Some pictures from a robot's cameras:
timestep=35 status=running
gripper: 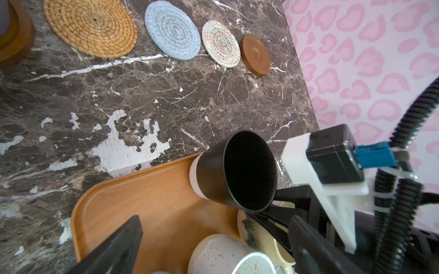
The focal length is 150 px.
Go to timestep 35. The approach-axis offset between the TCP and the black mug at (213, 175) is 0.079 metres.
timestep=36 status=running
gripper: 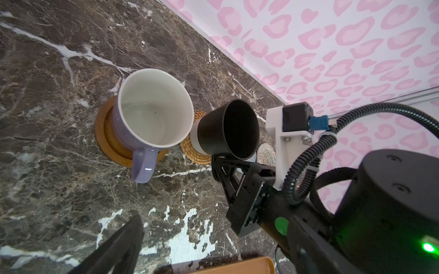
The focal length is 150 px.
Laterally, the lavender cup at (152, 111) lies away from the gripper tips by 0.098 metres left.
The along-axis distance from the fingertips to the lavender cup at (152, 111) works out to 0.185 metres.
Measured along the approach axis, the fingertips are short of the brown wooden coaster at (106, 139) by 0.126 metres.
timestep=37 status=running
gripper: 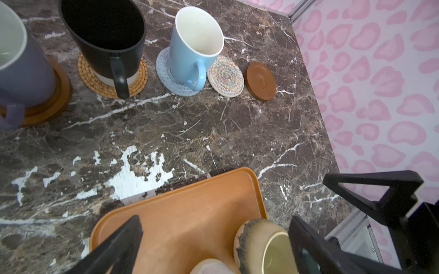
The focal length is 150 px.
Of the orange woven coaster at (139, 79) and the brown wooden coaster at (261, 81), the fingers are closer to the orange woven coaster.
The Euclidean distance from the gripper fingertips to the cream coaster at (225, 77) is 0.347 metres.
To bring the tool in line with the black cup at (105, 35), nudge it left.
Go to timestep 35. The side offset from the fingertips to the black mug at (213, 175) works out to 0.002 metres right.
